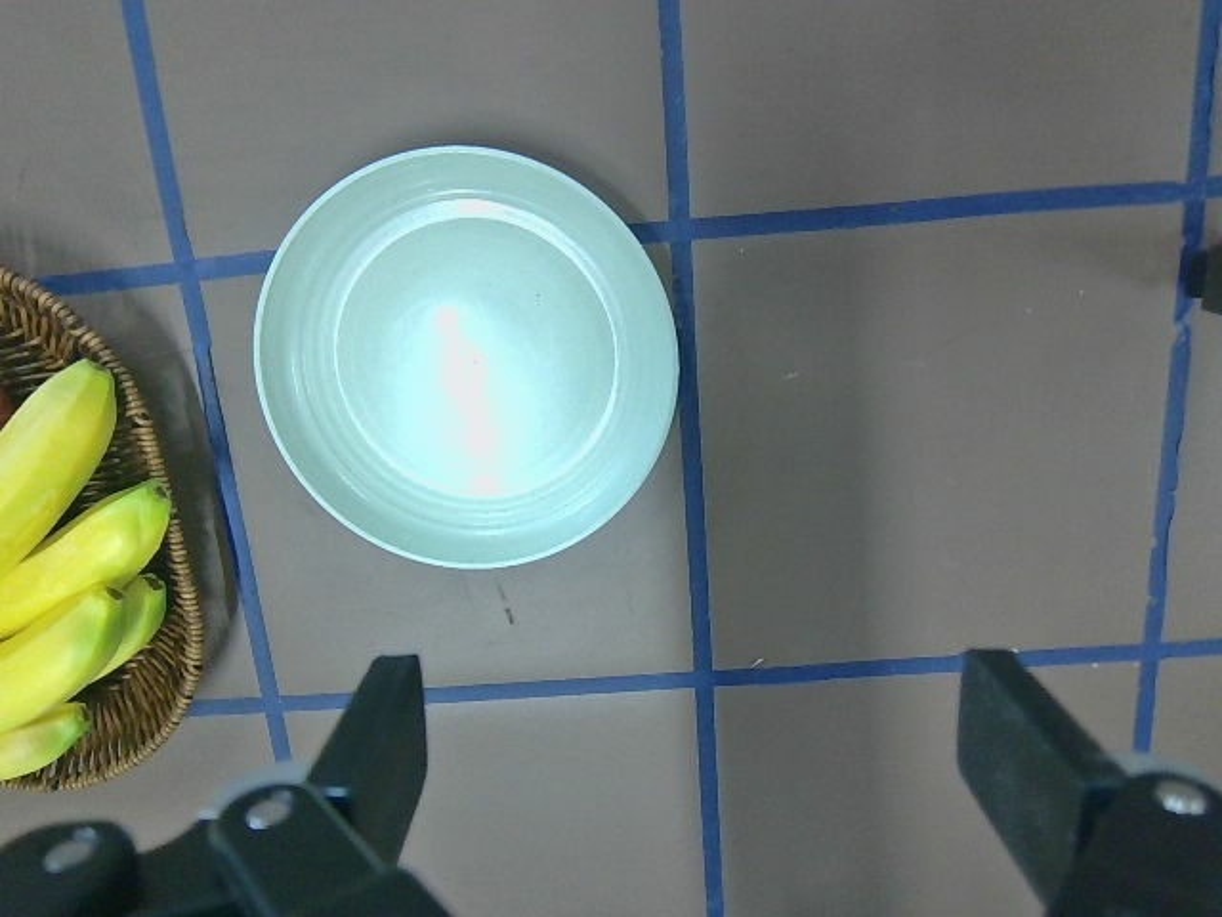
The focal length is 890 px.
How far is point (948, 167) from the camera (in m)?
0.409
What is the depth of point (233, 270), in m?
0.426
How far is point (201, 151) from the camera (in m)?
0.412
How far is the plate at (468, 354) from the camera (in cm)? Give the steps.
True size ≈ 19.3 cm
Edge pixels: (254, 357), (676, 357)
Apparent size = 676 - 254 = 422 px
Depth = focal length * true size / apparent size = 890 * 19.3 / 422 = 40.7 cm
